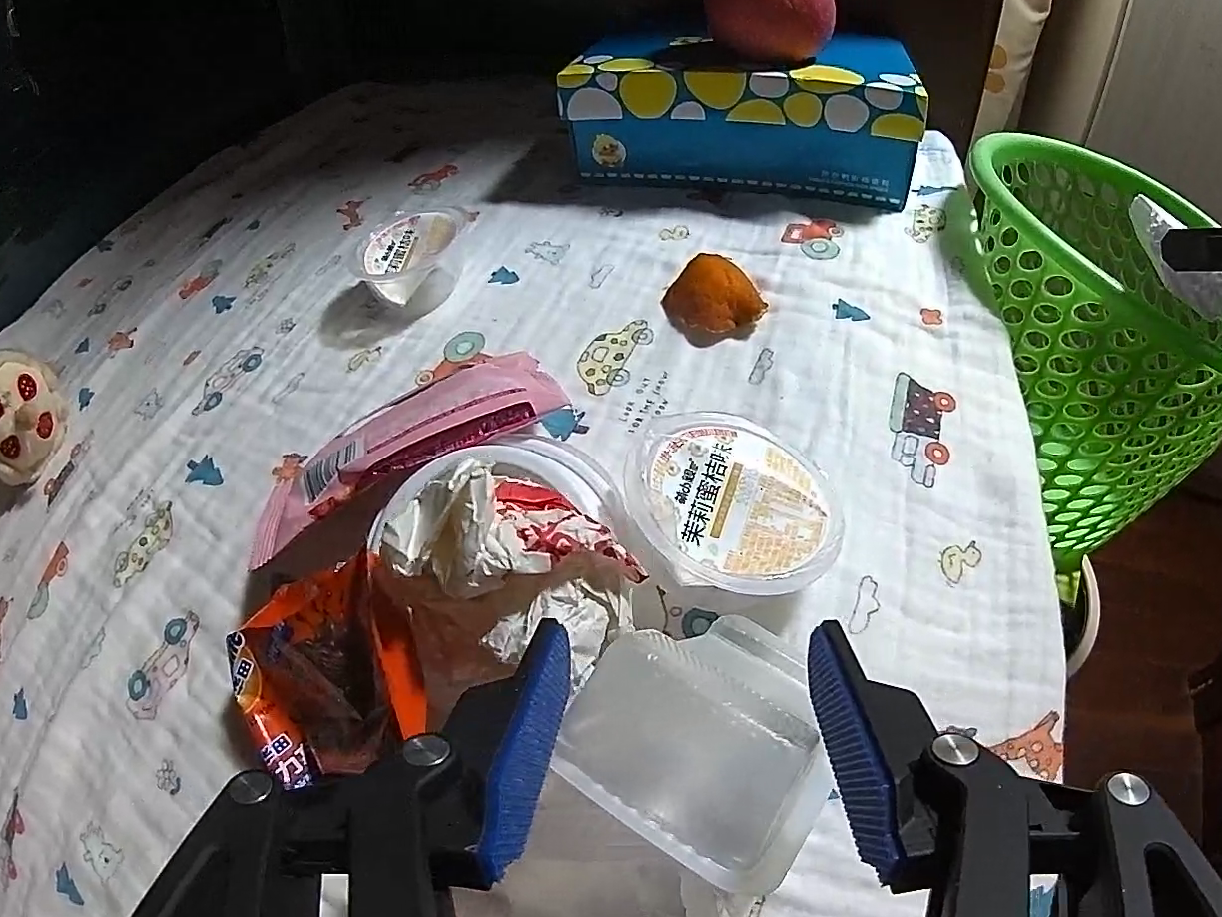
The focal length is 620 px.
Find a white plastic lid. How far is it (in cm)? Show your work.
Location: (738, 510)
Edge pixels: (623, 485), (842, 522)
Size in the image = √((842 - 623)² + (522 - 485)²) = 222 px
Physical size ≈ 7.0 cm
Depth = focal length × physical size / size in the image = 620 × 7.0 / 222 = 19.5 cm
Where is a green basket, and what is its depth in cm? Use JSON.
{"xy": [1132, 385], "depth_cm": 26.4}
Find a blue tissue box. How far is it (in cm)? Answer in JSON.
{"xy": [655, 110], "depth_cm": 32.2}
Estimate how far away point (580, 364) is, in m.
0.27
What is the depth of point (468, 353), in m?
0.28
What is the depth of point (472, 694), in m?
0.09
